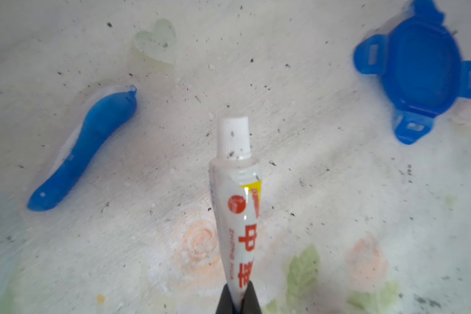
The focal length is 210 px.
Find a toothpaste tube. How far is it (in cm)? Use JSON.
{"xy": [243, 184], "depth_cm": 6.7}
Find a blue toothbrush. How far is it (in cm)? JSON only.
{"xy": [109, 107], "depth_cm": 15.1}
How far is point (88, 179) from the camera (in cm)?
16.5
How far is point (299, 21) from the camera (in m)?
0.186
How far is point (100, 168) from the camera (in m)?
0.166
